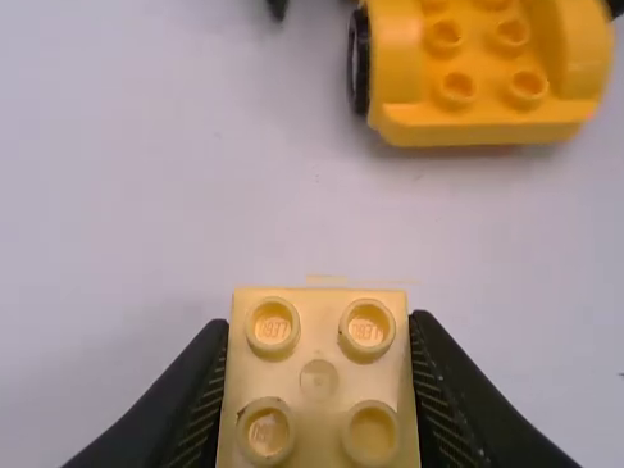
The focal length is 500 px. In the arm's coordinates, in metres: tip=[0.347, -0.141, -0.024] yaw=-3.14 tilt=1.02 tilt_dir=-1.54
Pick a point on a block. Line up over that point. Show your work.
Block: at (318, 378)
Going straight down, the gripper lands at: (319, 346)
Offset right in the image ≈ 0.000 m
Offset up in the image ≈ -0.007 m
Image right, in the arm's axes = (cos(yaw), sin(yaw)) = (cos(-3.14), sin(-3.14)) = (-1.000, -0.002)
Image up, in the arm's axes = (-sin(yaw), cos(yaw)) = (0.002, -1.000)
Move = offset right × image right + offset up × image up = 0.000 × (-1.000, -0.002) + (-0.007) × (0.002, -1.000) = (0.000, 0.007) m
Target = tip + move = (0.347, -0.141) + (0.000, 0.007) = (0.347, -0.134) m
Distance to move = √(0.000² + 0.007²) = 0.007 m
Lined up before the move (within 0.02 m)? 0.007 < 0.02, so yes
